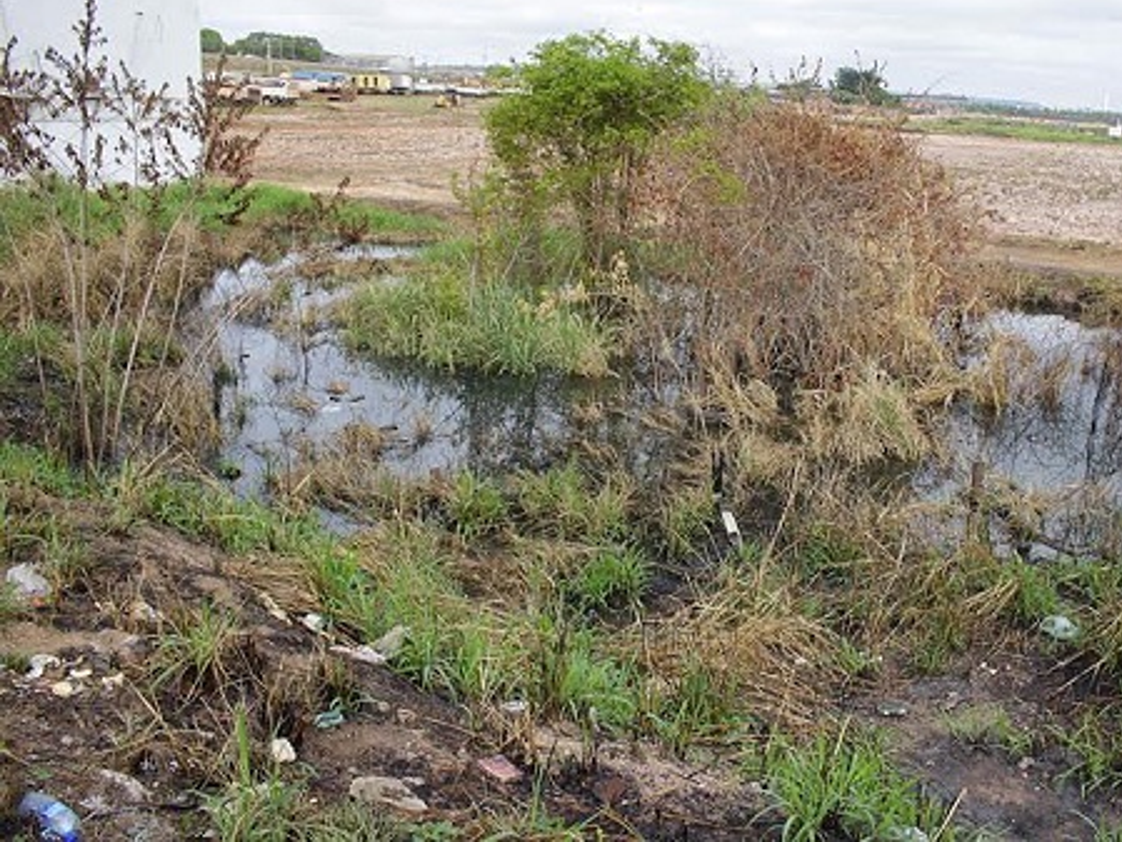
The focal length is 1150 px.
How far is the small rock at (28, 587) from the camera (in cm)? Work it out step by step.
Edge pixels: (5, 584), (50, 585)
Actual span ≈ 17.5 cm
Span in the image = √((50 − 5)² + (585 − 584)²) = 45 px
Distance = focal length × actual span ÷ span in the image = 1150 × 17.5 ÷ 45 = 447.2 cm
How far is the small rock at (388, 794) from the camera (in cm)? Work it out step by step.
Edge pixels: (348, 786), (427, 806)
Actual span ≈ 24.3 cm
Span in the image = √((427 − 348)² + (806 − 786)²) = 81 px
Distance = focal length × actual span ÷ span in the image = 1150 × 24.3 ÷ 81 = 345.0 cm
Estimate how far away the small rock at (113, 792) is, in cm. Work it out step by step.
Edge pixels: (86, 794), (150, 794)
Actual span ≈ 18.0 cm
Span in the image = 150 − 86 = 64 px
Distance = focal length × actual span ÷ span in the image = 1150 × 18.0 ÷ 64 = 323.4 cm
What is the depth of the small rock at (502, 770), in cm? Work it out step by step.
Edge pixels: (484, 757), (516, 782)
Actual span ≈ 13.2 cm
Span in the image = √((516 − 484)² + (782 − 757)²) = 41 px
Distance = focal length × actual span ÷ span in the image = 1150 × 13.2 ÷ 41 = 370.2 cm
